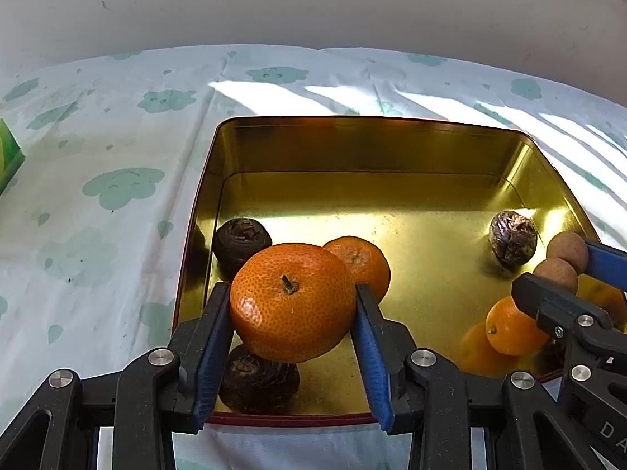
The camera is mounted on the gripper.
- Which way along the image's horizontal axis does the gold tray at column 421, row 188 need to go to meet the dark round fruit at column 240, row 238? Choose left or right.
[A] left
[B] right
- [A]
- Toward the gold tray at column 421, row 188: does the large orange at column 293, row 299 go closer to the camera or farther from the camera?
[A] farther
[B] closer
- [A]
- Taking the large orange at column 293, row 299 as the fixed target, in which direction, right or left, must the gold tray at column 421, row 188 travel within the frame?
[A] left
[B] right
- [A]
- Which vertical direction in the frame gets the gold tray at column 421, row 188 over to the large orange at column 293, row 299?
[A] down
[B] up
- [A]
